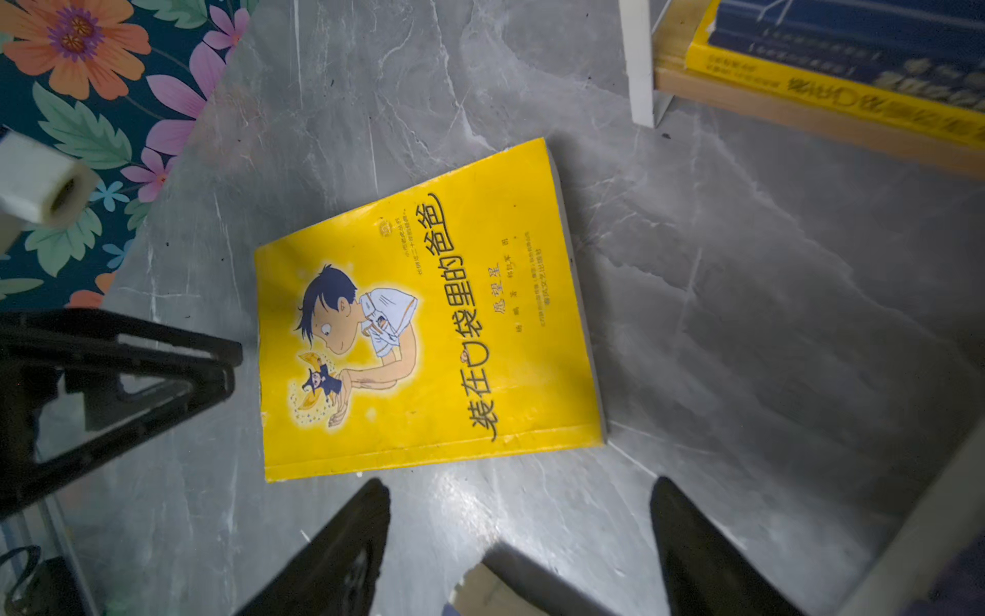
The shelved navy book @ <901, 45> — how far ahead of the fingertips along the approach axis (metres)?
0.054m
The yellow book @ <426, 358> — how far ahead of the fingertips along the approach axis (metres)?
0.093m
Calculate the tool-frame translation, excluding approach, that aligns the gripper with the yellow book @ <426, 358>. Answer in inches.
Left by 1.8in; down by 1.0in
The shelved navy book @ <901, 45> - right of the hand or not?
Yep
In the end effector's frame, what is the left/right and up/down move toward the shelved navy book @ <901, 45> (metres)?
Right by 0.110m; up by 0.103m
